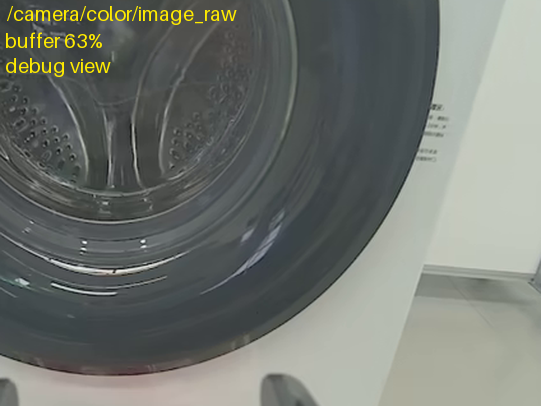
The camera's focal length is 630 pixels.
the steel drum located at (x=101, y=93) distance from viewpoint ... 0.557 m
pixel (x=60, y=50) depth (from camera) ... 0.540 m
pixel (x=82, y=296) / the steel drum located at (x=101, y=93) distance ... 0.178 m
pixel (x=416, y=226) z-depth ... 0.594 m
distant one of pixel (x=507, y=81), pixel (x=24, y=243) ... pixel (x=507, y=81)
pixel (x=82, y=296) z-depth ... 0.534 m
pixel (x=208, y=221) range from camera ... 0.561 m
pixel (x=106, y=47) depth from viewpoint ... 0.546 m
